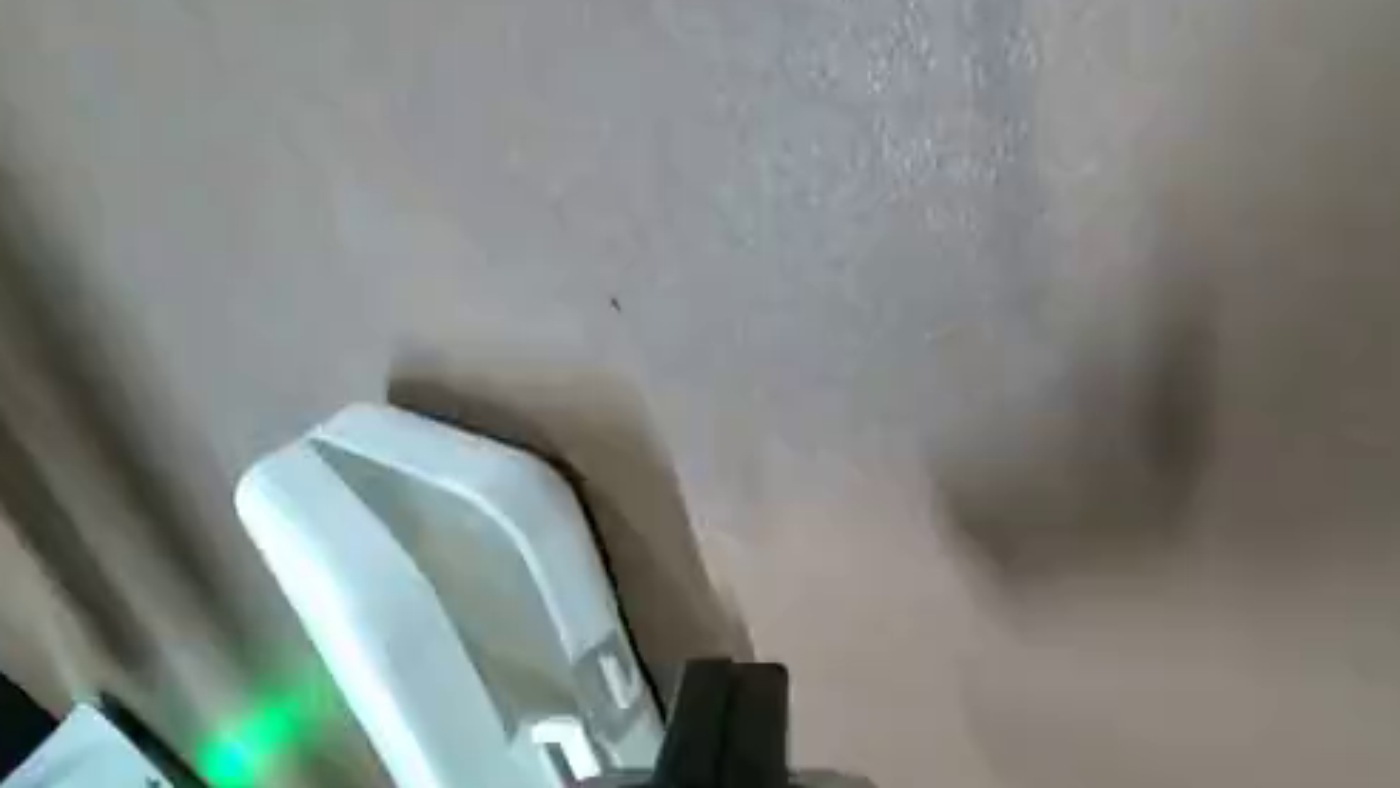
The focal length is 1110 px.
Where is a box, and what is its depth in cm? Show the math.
Pixel: (459, 593)
Edge pixels: (334, 684), (590, 535)
Span in the image = √((590 − 334)² + (684 − 535)²) = 296 px
True span ≈ 5.8 cm
Distance = focal length × true span ÷ span in the image = 1110 × 5.8 ÷ 296 = 21.8 cm
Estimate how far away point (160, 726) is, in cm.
72.6
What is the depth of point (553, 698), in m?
0.218
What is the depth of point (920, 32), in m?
0.121
